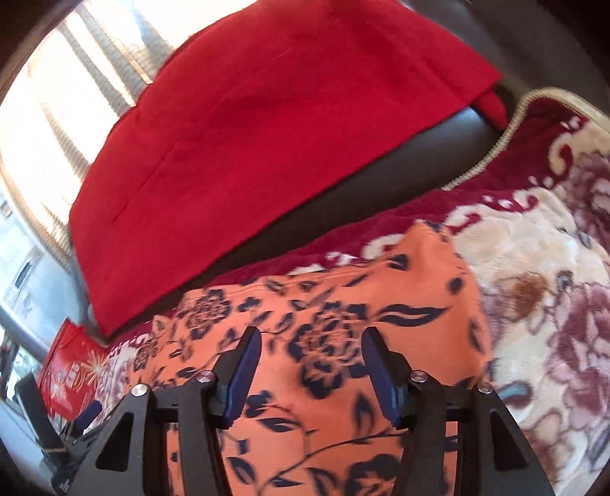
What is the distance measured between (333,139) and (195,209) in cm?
25.0

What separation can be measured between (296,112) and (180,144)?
0.727 feet

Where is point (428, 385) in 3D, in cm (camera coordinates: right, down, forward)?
(4.1, 4.1, 6.7)

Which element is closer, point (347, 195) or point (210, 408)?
point (210, 408)

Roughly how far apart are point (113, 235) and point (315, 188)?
0.50 metres

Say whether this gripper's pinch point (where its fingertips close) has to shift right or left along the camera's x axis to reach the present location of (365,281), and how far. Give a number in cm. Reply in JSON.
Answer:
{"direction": "right", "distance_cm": 4.2}

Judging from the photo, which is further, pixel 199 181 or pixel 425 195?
pixel 199 181

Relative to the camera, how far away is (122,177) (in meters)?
0.39

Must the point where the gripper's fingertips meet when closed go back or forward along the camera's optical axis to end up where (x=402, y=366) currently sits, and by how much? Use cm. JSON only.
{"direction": "back", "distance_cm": 4.9}

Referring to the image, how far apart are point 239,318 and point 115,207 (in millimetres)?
485

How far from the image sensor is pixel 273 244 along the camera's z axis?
34.4cm

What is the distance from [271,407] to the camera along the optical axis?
135mm

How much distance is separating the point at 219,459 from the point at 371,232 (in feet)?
0.86

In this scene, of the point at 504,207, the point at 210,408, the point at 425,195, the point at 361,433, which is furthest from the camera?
the point at 425,195

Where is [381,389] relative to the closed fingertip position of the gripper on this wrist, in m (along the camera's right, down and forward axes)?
(0.027, 0.011, -0.049)

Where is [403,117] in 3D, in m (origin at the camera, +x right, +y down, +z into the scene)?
(0.130, -0.209, 0.261)

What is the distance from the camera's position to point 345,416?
4.58 inches

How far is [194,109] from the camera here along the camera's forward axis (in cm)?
31.6

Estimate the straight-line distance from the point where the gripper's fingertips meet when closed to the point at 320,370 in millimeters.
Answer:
36

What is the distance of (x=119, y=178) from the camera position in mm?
388

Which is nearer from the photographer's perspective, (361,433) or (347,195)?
(361,433)

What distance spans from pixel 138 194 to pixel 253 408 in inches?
18.93

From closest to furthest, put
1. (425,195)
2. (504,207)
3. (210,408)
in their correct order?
(210,408) < (504,207) < (425,195)

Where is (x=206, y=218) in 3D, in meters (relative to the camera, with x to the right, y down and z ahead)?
(-0.171, -0.080, 0.357)

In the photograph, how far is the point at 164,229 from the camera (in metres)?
0.38

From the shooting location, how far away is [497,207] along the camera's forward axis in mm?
196

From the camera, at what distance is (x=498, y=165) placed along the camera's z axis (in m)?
0.23
